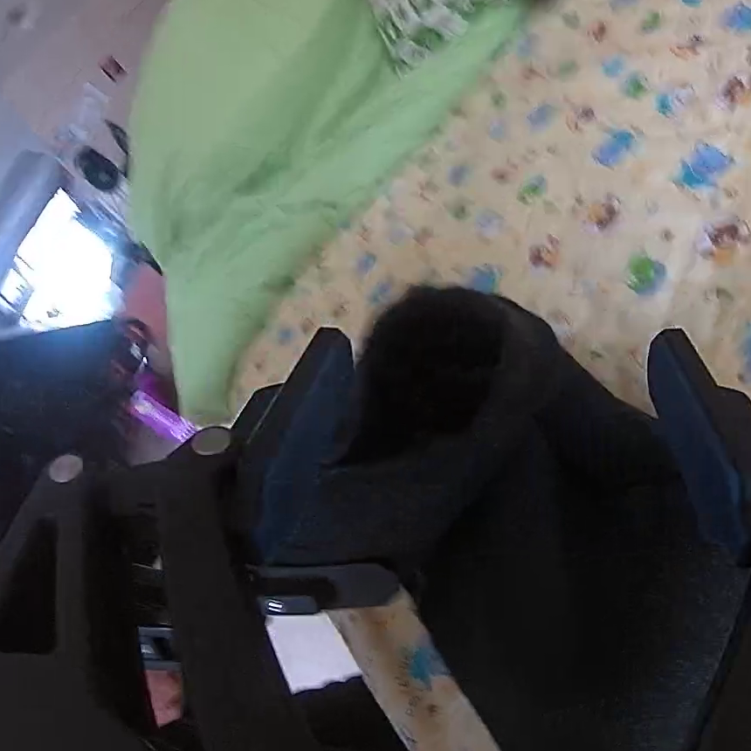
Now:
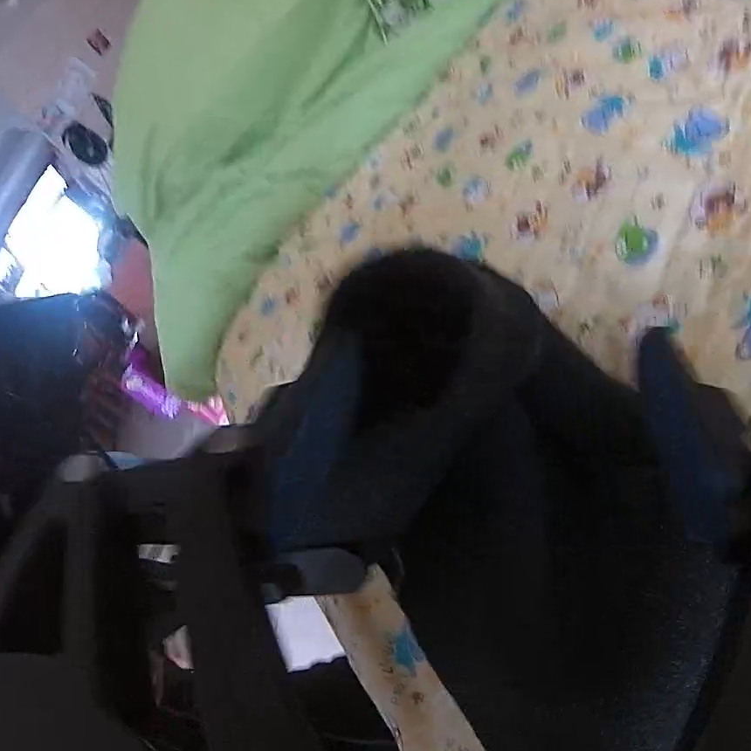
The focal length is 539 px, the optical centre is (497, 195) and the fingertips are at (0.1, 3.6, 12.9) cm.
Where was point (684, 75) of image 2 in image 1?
[691, 110]
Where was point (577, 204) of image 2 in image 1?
[588, 237]
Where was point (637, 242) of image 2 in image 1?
[645, 273]
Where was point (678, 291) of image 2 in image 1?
[686, 320]
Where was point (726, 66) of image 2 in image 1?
[731, 101]
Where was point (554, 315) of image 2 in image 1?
[567, 345]
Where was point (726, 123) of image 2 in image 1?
[731, 157]
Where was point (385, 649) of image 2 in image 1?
[401, 664]
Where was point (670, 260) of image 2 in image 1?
[677, 291]
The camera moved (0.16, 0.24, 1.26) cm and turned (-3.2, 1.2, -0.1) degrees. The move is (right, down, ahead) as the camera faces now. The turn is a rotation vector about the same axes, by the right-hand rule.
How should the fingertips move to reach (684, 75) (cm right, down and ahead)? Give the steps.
Match in image 1: (691, 110)
Lens distortion: small
Corrected for the turn = (691, 110) rotated by (3.2, -1.2, 0.1) degrees = (680, 80)
Parallax in y = 80 - 75 = 5 px, too small to triangulate
Estimated depth ~ 32.6 cm
Right of the camera ~ 12.0 cm
Down from the camera ~ -7.7 cm
From the fingertips = (right, down, depth) - fingertips = (12.0, -7.7, 32.6) - (0.1, 3.6, 12.9) = (11.9, -11.3, 19.7) cm
Is that point where the fingertips would close? no
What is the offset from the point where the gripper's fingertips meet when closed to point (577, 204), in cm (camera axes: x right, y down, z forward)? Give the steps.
Match in image 1: (588, 237)
Lens distortion: small
Corrected for the turn = (588, 237) rotated by (3.2, -1.2, 0.1) degrees = (576, 207)
Parallax in y = 207 - 204 = 3 px, too small to triangulate
Estimated depth ~ 32.4 cm
Right of the camera = (x - centre x) * depth / focal length = (577 - 497) * 32.4 / 539 = 4.8 cm
Down from the camera = (y - centre y) * depth / focal length = (204 - 195) * 32.4 / 539 = 0.5 cm
From the fingertips = (right, down, depth) - fingertips = (4.8, 0.5, 32.4) - (0.1, 3.6, 12.9) = (4.7, -3.1, 19.5) cm
Is that point where the fingertips would close? no
